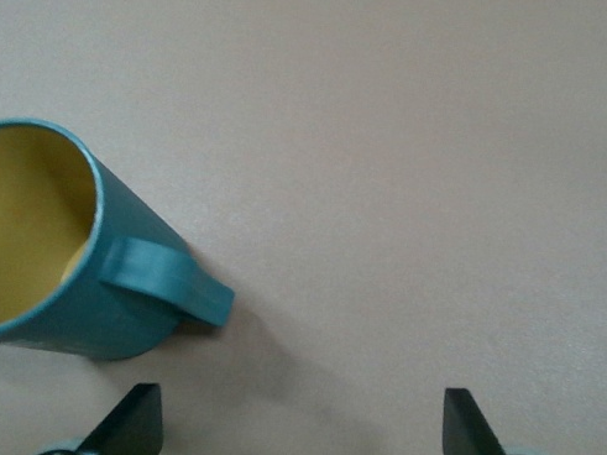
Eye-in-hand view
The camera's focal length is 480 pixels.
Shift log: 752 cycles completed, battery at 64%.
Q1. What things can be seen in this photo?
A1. A teal cup with a yellow inside and the dark tips of the gripper can be seen on or above a plain pale surface.

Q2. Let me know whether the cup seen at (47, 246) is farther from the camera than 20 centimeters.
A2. yes

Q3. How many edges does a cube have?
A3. 12 edges

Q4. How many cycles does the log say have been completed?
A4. 752 cycles

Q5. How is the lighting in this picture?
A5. The lighting is soft and rather dim, with gentle shadows on the surface.

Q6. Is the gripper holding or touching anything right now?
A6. No, nothing is between the gripper's fingers.

